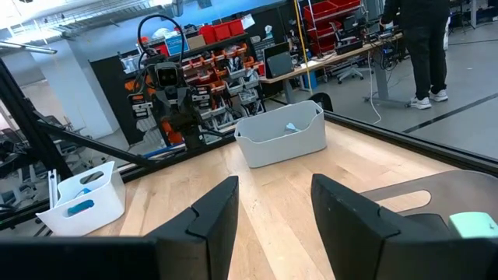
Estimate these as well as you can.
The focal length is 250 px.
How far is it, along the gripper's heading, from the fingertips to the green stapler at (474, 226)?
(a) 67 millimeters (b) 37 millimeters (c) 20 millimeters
a
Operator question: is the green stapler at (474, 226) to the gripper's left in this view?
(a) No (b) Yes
a
